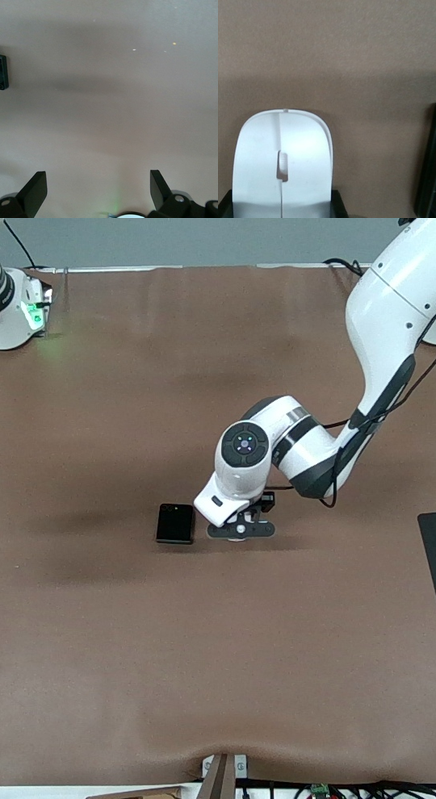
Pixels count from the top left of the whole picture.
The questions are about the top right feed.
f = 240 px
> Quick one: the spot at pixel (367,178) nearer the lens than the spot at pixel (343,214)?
No
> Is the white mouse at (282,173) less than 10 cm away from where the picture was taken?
No
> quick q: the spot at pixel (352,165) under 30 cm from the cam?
Yes
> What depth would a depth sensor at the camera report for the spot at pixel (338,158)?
15.2 cm
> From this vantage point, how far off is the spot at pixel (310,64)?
14.1 cm
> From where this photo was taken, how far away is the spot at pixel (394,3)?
14.2 cm
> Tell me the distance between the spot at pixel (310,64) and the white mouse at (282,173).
6.5 cm
